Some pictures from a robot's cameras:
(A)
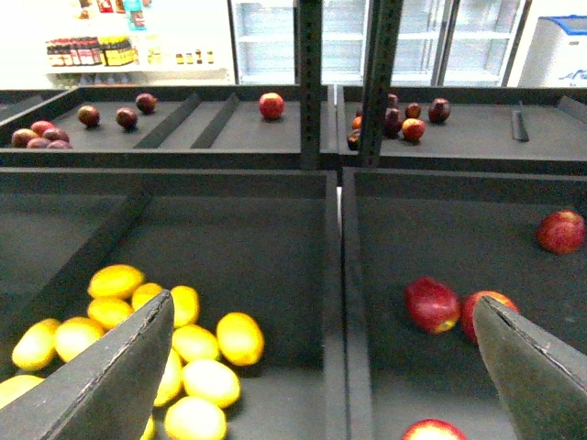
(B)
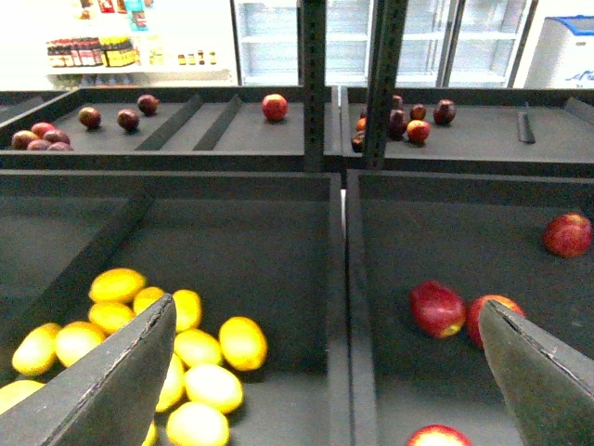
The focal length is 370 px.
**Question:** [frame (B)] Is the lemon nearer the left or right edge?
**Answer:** left

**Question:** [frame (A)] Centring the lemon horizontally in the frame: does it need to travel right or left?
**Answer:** right

